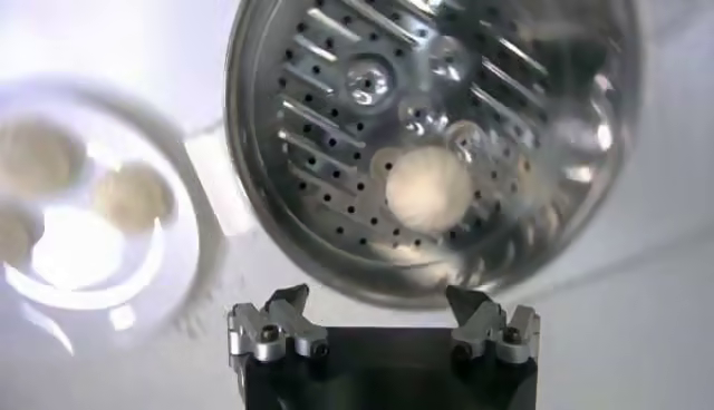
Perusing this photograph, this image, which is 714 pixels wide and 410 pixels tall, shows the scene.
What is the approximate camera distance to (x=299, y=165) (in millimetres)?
322

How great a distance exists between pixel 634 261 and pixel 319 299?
1.604ft

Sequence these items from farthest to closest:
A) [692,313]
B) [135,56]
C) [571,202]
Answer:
[692,313], [135,56], [571,202]

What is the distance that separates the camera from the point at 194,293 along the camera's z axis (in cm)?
48.8

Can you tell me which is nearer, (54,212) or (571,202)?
(571,202)

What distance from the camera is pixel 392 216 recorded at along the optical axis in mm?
340

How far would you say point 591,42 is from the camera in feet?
0.957

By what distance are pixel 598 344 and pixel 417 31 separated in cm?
46.8

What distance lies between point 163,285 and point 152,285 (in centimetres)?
1.5

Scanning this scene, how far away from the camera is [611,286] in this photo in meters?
0.539

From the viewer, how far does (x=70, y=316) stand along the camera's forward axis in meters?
0.472

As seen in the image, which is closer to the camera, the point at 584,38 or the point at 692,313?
the point at 584,38

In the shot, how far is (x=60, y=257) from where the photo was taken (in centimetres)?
44.9

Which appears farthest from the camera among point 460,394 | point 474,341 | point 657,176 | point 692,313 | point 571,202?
point 657,176

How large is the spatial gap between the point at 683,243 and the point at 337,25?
2.026 ft

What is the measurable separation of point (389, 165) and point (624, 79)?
0.625 ft

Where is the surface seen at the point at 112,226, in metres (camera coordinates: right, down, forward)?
(-0.309, 0.025, 0.449)

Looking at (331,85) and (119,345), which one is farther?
(119,345)

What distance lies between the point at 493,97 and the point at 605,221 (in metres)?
0.369

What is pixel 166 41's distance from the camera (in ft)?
1.338

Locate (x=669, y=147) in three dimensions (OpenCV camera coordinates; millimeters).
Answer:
(464, -89, 543)

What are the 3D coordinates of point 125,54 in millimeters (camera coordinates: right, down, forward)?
(-264, -171, 405)

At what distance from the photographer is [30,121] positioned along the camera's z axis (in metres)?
0.397
